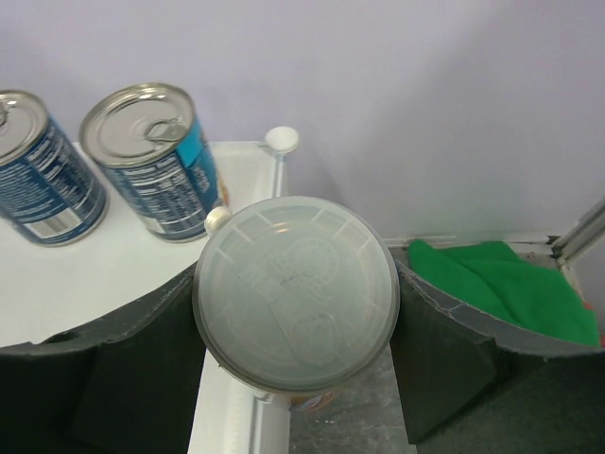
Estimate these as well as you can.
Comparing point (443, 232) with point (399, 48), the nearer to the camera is point (399, 48).
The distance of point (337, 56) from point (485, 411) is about 38.8 centimeters.
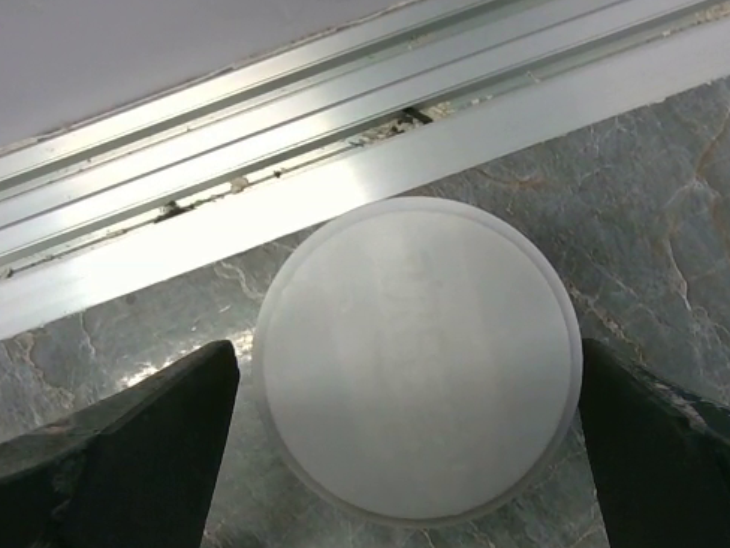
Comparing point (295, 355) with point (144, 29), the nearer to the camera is point (295, 355).
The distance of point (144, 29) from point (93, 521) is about 20.9 centimeters.
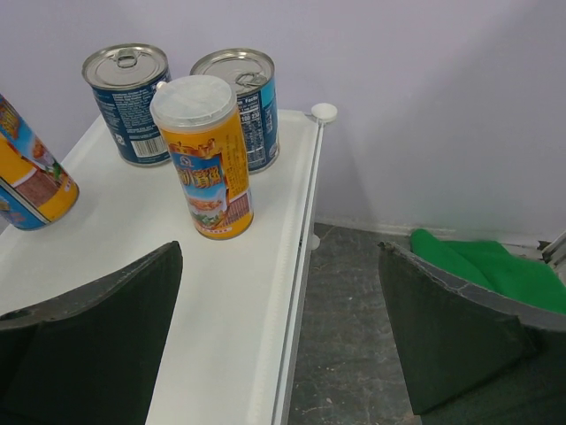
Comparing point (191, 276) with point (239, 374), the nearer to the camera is point (239, 374).
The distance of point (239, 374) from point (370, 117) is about 42.1 centimeters.
